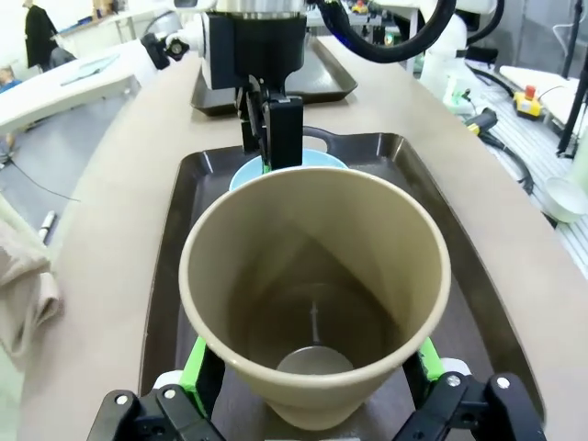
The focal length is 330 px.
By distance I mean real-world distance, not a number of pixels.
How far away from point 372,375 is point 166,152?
0.458 meters

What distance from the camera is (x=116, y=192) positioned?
0.402 metres

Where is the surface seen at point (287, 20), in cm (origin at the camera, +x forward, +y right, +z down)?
(22.4, -0.4, -15.8)

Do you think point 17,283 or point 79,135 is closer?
point 17,283

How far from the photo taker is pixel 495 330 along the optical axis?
0.744 feet

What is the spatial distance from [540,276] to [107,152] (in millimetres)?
618

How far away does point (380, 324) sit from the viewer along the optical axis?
0.150 metres

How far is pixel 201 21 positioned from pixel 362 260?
220 mm

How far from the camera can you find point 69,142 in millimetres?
2480

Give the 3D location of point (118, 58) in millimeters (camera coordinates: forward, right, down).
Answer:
(1016, -653, -623)

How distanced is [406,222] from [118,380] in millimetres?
252

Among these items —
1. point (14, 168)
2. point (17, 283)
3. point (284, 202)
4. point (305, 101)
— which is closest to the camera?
point (284, 202)

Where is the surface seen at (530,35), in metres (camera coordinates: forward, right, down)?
(2.413, 2.474, -1.974)

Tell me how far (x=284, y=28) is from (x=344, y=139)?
8.02 inches

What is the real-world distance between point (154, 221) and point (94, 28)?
13.741 feet

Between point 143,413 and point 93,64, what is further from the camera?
point 93,64

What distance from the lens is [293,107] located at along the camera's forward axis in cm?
25.1

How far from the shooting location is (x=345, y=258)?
0.489 ft

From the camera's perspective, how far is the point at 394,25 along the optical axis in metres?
2.510

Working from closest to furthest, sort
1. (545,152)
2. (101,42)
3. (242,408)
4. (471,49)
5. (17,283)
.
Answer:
1. (242,408)
2. (17,283)
3. (545,152)
4. (471,49)
5. (101,42)

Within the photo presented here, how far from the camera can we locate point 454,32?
687 mm

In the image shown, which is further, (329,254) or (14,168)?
(14,168)

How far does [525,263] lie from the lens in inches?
11.35
